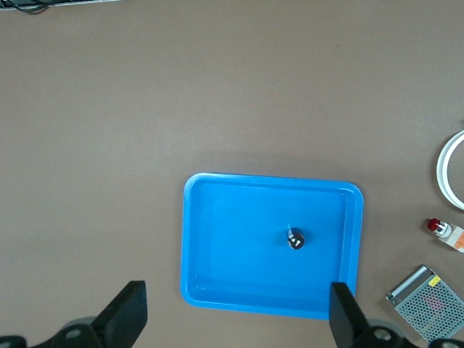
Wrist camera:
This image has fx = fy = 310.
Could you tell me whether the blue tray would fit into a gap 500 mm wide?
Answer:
yes
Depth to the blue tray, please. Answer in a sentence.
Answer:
The blue tray sits 622 mm from the camera.
